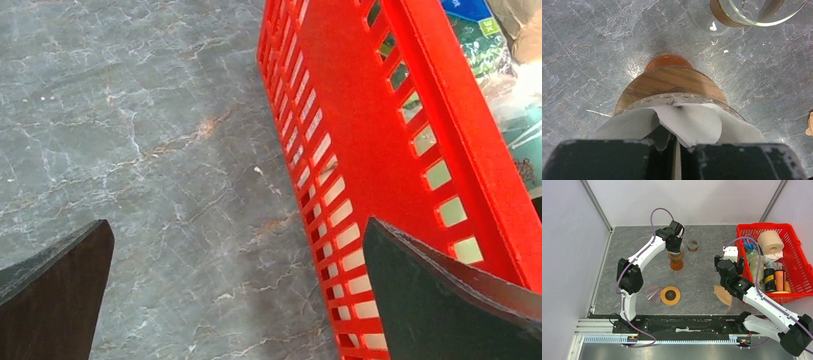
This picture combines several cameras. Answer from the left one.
In gripper-forward terms, how far away is the basket at pixel [345, 83] from the tips?
[a] 10.9 centimeters
[b] 5.2 centimeters
[a] 10.9 centimeters
What's the sideways correction so the jaws line up with the basket at pixel [345, 83]?
[a] 5.7 centimeters to the right
[b] 5.7 centimeters to the left
[a] 5.7 centimeters to the right
